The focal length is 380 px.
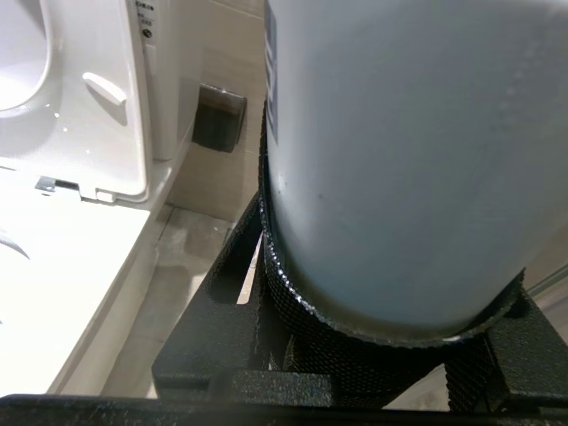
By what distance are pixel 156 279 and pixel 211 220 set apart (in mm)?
227

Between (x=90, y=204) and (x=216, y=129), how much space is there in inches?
13.13

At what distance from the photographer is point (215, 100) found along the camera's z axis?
2.557 feet

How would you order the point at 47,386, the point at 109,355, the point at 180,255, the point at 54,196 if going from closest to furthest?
the point at 47,386 → the point at 54,196 → the point at 109,355 → the point at 180,255

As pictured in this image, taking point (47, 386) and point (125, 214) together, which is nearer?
point (47, 386)

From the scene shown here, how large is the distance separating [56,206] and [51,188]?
0.031m

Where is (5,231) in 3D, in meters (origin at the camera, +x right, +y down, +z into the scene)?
(-0.385, 0.026, 0.559)

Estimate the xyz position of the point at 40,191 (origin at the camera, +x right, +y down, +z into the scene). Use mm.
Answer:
(-339, -30, 560)

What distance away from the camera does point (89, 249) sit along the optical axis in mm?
524

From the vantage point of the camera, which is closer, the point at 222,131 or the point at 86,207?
the point at 86,207

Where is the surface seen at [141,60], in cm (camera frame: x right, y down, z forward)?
(-16.0, -17.2, 44.3)

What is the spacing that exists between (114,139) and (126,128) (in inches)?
1.04

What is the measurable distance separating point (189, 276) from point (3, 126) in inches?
22.04

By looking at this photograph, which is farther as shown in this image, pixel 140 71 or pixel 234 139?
pixel 234 139

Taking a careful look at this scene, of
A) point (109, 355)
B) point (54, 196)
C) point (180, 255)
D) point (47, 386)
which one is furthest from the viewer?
point (180, 255)

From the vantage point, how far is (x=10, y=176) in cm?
56.1

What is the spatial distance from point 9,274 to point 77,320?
0.722 feet

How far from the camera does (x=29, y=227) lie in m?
0.528

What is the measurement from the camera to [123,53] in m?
0.436

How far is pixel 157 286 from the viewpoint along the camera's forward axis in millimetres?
956

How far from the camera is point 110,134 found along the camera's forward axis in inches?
20.04

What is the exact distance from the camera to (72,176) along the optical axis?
554mm

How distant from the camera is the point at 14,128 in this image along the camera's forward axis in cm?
51.1
